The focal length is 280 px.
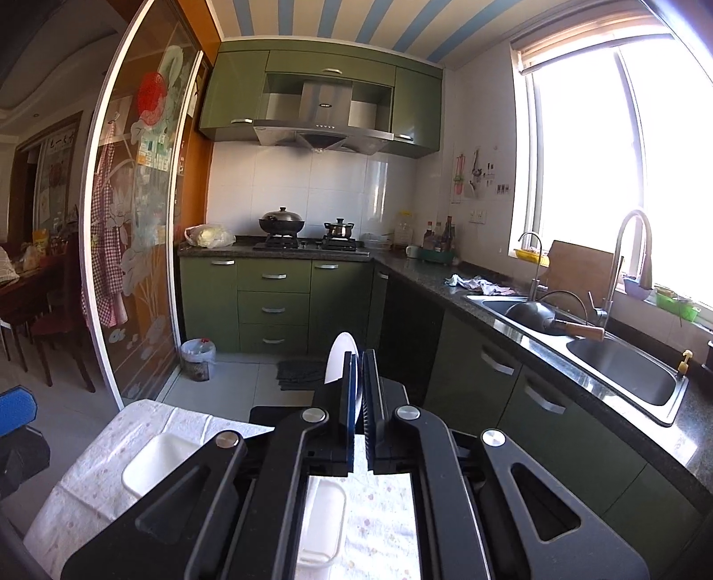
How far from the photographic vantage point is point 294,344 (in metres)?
1.828

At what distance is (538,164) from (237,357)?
7.449 ft

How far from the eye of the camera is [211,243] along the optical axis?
1573 mm

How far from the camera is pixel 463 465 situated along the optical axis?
0.062 meters

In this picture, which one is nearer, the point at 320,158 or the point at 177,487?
the point at 177,487

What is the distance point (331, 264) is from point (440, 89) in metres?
1.638

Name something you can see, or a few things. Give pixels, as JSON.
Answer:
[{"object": "stove", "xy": [308, 244]}, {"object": "glass sliding door", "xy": [134, 223]}, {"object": "sink", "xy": [623, 370]}]

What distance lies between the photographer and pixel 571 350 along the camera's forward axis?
21.76 inches

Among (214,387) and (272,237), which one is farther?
(272,237)

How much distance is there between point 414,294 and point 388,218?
4.200 ft

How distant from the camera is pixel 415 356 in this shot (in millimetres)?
1144

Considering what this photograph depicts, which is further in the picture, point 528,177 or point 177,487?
point 528,177

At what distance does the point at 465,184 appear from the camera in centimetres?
162.6

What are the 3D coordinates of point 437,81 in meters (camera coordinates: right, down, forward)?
(0.657, -1.682, 1.611)

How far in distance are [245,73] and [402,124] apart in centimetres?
121.3

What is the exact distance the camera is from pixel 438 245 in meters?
1.727

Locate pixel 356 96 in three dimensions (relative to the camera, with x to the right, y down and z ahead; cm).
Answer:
(2.1, -160.0, 180.3)

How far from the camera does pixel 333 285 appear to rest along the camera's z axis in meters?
1.751
